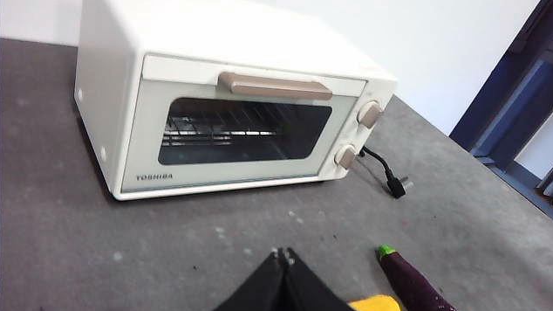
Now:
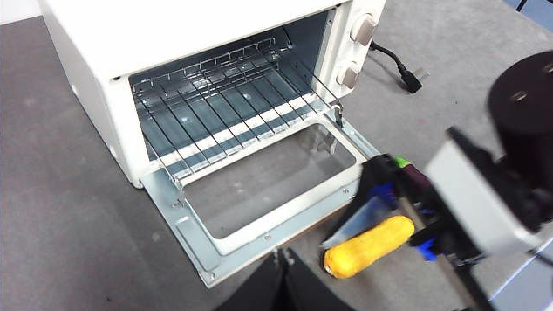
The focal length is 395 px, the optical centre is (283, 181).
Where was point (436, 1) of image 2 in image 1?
[416, 138]
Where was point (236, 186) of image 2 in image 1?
[218, 231]
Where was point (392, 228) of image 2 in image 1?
[378, 304]
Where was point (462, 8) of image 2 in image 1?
[437, 149]
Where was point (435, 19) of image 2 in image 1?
[415, 150]
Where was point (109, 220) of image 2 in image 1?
[69, 227]
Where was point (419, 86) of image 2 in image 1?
[403, 192]
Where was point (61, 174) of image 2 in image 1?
[31, 171]
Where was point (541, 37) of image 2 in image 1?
[503, 187]
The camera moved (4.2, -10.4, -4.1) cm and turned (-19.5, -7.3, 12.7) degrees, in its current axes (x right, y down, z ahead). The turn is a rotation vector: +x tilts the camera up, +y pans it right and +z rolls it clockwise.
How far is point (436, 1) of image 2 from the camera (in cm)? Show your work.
Match in image 1: (416, 138)
Lens distortion: small
Corrected for the turn = (416, 138) rotated by (19.5, 7.3, -12.7) degrees = (463, -57)
Parallax in y = -57 − 1 = -58 px
Pixels from centre = -57 − 181 = -238 px
Depth = (focal length × move down − pixels from centre × move ahead) ÷ parallax = (395 × (-10.4) − (-238) × (-4.1)) ÷ (-58) = (-4108 − 975.8) ÷ (-58) = -5083.8 ÷ (-58) = 87.7 cm
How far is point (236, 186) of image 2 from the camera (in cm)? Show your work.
Match in image 1: (218, 231)
Lens distortion: small
Corrected for the turn = (218, 231) rotated by (19.5, 7.3, -12.7) degrees = (266, 104)
Parallax in y = 104 − 186 = -82 px
Pixels from centre = 104 − 181 = -77 px
Depth = (focal length × move down − pixels from centre × move ahead) ÷ parallax = (395 × (-10.4) − (-77) × (-4.1)) ÷ (-82) = (-4108 − 315.7) ÷ (-82) = -4423.7 ÷ (-82) = 53.9 cm
